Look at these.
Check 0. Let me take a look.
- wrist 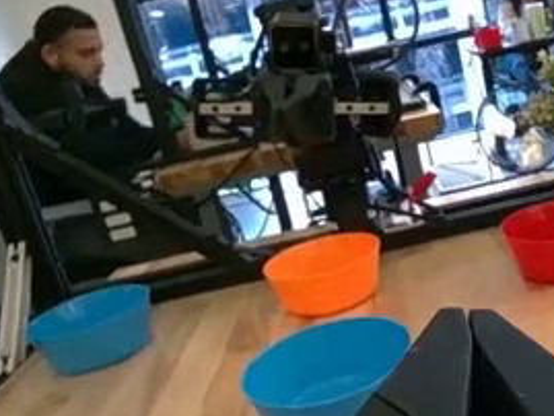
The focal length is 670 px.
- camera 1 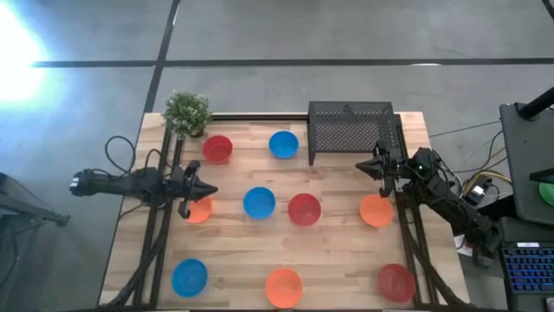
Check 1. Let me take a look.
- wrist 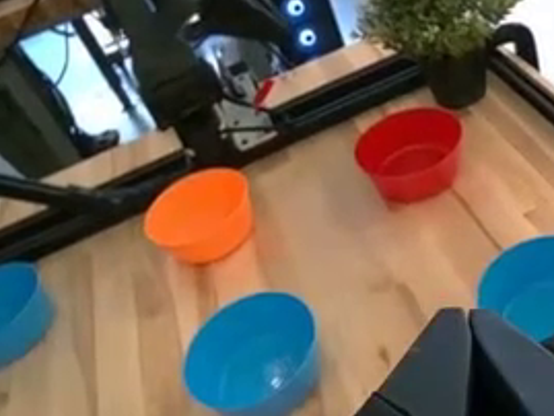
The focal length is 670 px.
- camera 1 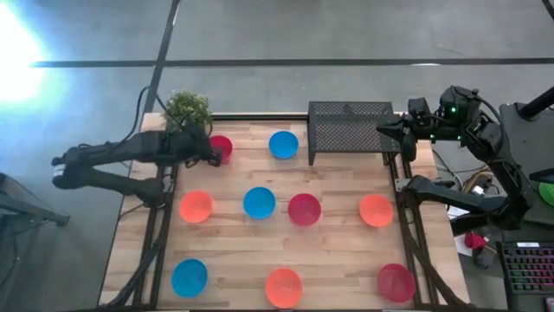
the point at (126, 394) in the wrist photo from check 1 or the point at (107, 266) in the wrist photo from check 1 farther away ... The point at (107, 266) in the wrist photo from check 1
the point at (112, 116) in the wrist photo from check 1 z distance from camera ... 218 cm
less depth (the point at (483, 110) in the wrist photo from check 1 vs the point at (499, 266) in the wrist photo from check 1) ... The point at (499, 266) in the wrist photo from check 1
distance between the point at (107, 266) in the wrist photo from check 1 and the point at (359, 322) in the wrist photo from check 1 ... 34 cm
